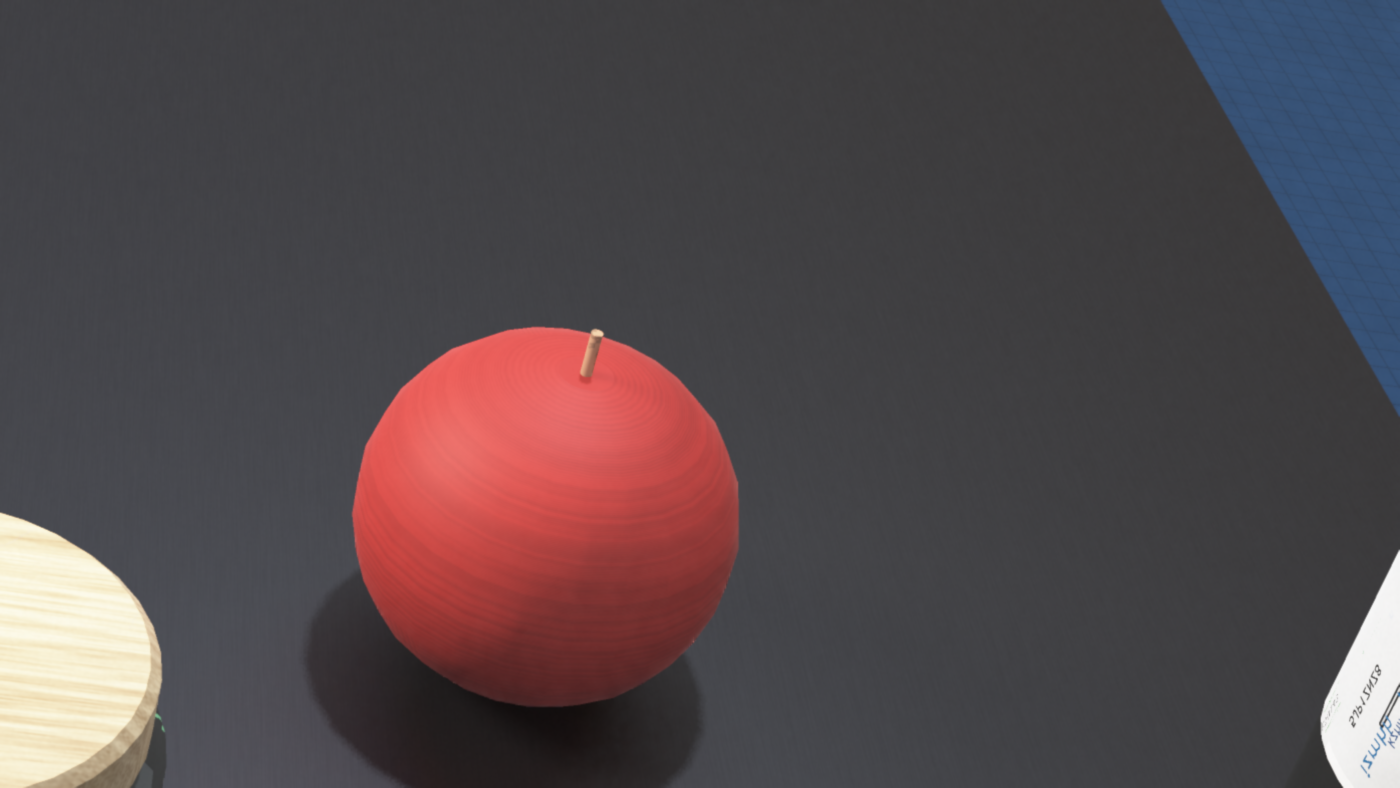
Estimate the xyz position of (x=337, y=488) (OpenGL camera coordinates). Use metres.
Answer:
(-0.084, -0.022, -0.645)

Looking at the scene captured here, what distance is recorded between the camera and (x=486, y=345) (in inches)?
22.93

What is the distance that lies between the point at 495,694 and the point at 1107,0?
1.588 feet

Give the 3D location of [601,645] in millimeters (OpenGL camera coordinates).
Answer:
(-20, -51, -564)

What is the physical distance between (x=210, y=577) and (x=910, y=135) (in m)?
0.325

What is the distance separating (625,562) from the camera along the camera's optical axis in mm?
557

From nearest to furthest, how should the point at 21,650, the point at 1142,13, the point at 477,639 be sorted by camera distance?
the point at 21,650 < the point at 477,639 < the point at 1142,13

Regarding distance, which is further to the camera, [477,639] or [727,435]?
[727,435]

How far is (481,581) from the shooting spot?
55.6 cm

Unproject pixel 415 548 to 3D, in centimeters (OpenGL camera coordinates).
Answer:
(-5.7, -3.1, -56.2)

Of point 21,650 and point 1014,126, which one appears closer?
point 21,650

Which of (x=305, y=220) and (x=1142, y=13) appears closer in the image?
(x=305, y=220)

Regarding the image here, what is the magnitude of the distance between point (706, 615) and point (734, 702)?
41mm

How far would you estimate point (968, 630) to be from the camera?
0.661 m

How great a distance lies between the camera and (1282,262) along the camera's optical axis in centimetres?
85.0

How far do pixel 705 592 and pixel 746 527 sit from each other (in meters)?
0.098

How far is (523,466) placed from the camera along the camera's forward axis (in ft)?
1.820

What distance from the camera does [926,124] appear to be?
2.844ft

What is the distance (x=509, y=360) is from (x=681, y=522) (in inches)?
1.93

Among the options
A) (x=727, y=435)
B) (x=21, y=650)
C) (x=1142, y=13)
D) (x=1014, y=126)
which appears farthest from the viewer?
(x=1142, y=13)

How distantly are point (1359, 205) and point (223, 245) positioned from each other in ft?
7.915

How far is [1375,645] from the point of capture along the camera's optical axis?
57.5 centimetres

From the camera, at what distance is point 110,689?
435mm
